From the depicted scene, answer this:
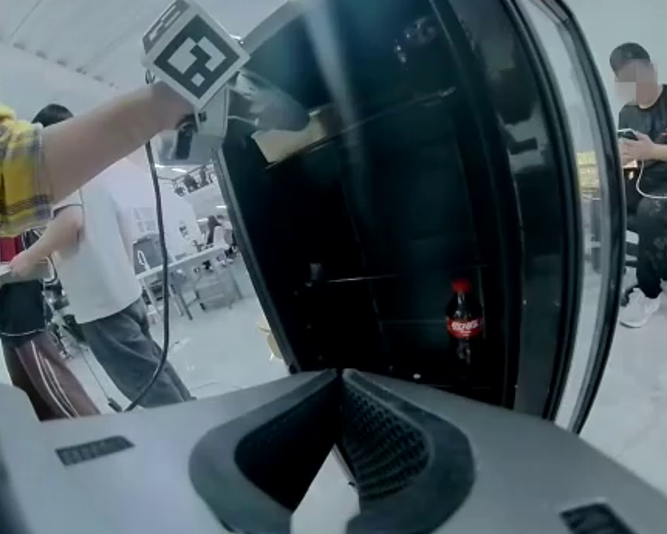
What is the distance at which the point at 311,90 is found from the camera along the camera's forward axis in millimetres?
258

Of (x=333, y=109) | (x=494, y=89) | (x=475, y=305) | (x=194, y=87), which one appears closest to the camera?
(x=494, y=89)

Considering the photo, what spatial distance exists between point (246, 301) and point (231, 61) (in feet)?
9.421

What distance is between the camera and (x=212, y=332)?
7.090ft

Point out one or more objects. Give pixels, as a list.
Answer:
- open black fridge [373,181]

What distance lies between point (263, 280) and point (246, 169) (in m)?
0.167

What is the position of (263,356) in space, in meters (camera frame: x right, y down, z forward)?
(-0.483, 0.620, 1.536)

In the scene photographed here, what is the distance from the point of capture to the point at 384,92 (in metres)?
0.220

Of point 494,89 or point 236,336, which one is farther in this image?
point 236,336

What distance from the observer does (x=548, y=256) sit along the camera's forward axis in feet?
0.439

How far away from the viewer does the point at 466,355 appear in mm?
358

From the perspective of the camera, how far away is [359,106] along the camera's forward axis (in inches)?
9.57

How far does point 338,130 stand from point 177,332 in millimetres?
2929

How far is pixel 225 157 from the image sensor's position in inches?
11.71

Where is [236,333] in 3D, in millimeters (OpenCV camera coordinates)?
(-879, 601, 1997)

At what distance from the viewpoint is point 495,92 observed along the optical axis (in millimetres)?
116

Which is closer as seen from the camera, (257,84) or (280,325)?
(257,84)

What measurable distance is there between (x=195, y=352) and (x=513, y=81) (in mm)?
2344
